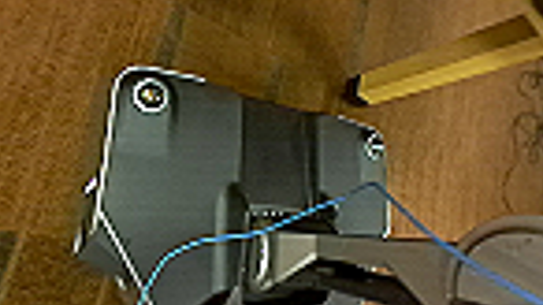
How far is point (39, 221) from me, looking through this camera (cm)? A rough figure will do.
72 centimetres

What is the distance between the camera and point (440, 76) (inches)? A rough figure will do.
37 inches

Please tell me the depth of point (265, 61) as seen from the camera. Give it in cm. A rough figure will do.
104 centimetres

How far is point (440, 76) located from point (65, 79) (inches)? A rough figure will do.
37 inches

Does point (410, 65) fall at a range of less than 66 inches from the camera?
yes

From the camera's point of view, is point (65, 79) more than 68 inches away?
no

